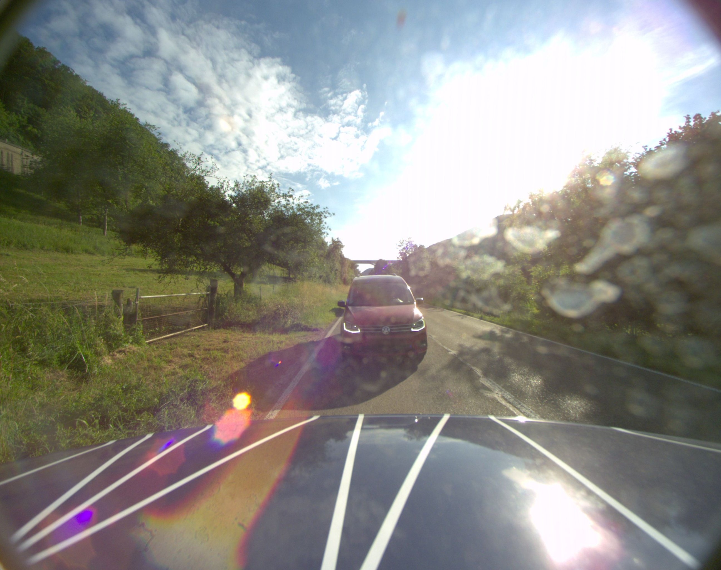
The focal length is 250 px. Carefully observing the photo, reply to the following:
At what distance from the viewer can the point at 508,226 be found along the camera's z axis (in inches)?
711

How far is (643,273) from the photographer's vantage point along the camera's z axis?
7.23 metres

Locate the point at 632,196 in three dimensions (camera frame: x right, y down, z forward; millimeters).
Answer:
(9213, -3085, 8607)

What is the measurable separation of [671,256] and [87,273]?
2736cm

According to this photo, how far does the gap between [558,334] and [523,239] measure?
13589 millimetres

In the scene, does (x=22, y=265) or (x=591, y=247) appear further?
(x=22, y=265)

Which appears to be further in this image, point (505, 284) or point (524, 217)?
point (505, 284)

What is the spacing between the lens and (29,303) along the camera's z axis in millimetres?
9398

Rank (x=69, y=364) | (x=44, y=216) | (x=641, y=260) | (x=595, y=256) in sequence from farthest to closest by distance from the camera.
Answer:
1. (x=44, y=216)
2. (x=595, y=256)
3. (x=641, y=260)
4. (x=69, y=364)

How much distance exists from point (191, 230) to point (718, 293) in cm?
1699

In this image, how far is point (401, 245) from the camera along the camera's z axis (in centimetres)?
6042

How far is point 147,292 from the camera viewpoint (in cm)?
1441

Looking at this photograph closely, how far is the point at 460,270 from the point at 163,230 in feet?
67.0

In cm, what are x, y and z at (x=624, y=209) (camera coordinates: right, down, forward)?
(795, -237, 767)

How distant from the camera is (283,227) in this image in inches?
492

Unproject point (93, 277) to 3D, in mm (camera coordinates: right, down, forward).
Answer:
(-16813, -676, 15849)

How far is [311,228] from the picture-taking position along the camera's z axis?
13.2m

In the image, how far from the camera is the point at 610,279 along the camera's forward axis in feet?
29.9

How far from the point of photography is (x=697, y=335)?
24.2ft

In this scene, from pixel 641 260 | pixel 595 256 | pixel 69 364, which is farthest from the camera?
pixel 595 256

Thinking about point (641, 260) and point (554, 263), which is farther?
point (554, 263)

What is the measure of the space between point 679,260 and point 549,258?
916cm

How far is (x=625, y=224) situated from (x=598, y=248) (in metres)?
1.40
